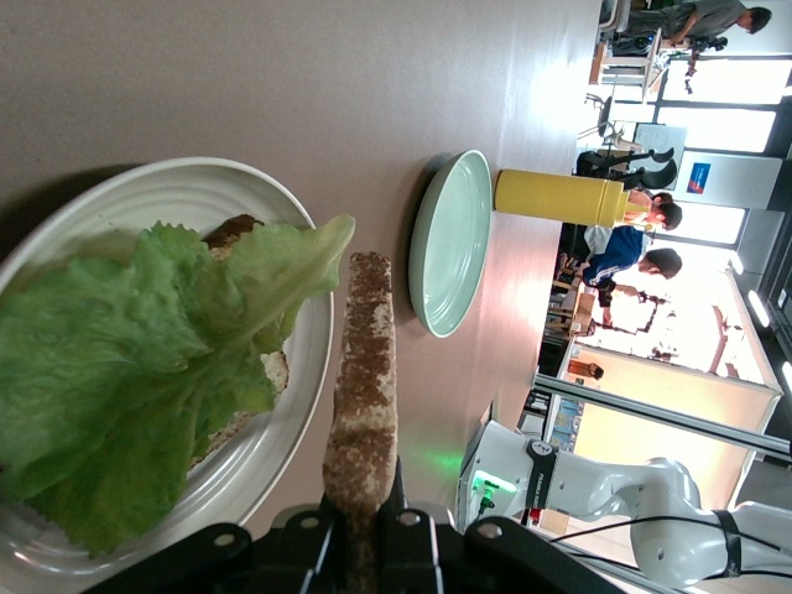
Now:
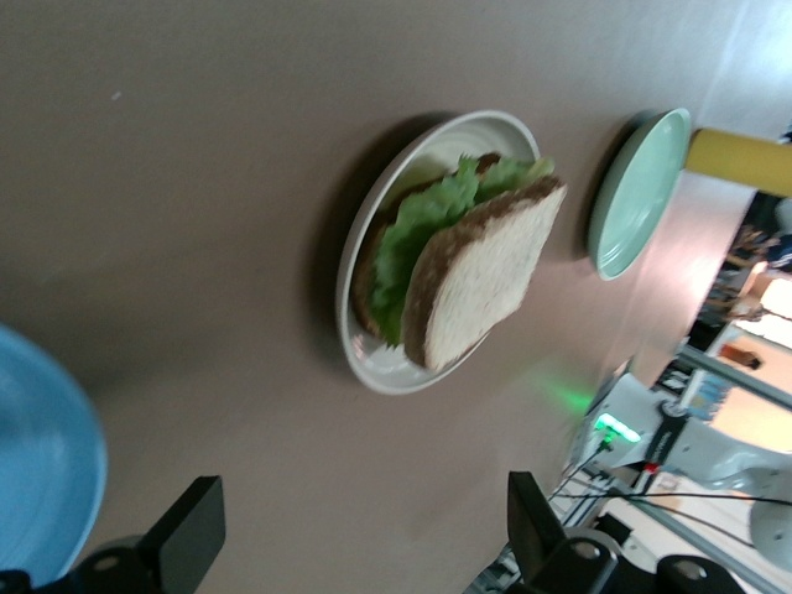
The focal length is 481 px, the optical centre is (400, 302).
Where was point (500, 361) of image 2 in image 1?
hidden
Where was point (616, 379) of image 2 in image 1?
[483, 428]
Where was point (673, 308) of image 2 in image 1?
[520, 344]
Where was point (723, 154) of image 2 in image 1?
[526, 191]
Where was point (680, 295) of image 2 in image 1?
[522, 330]
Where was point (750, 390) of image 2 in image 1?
[599, 403]
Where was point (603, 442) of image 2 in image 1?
[484, 500]
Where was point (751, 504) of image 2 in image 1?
[629, 528]
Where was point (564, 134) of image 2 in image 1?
[350, 184]
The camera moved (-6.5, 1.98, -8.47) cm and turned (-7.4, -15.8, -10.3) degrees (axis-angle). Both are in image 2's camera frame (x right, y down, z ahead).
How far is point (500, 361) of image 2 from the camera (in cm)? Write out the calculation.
Same point in image 1: hidden, so can't triangulate
Depth ≈ 51.9 cm
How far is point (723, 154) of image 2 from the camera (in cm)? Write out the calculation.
Same point in image 1: (526, 191)
Lens distortion: small
Without the rotation = (526, 191) rotated by (7.4, 15.8, 10.3) degrees = (720, 146)
Disparity in y = 146 - 154 = -8 px, too small to triangulate
Depth ≈ 64.9 cm
